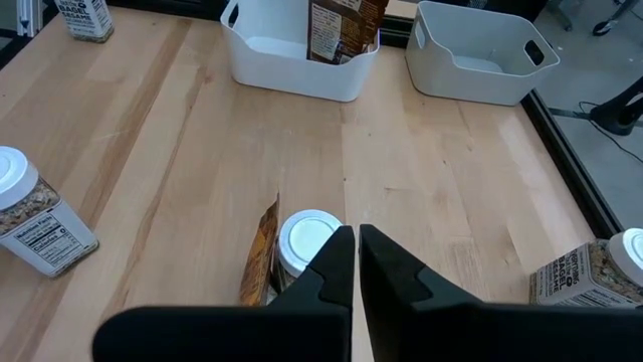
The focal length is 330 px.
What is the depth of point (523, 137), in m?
0.47
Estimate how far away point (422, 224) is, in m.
0.35
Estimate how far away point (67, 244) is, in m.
0.25
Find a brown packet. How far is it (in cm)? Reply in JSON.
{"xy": [345, 20], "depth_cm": 38.3}
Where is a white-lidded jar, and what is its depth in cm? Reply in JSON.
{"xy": [308, 227], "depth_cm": 20.7}
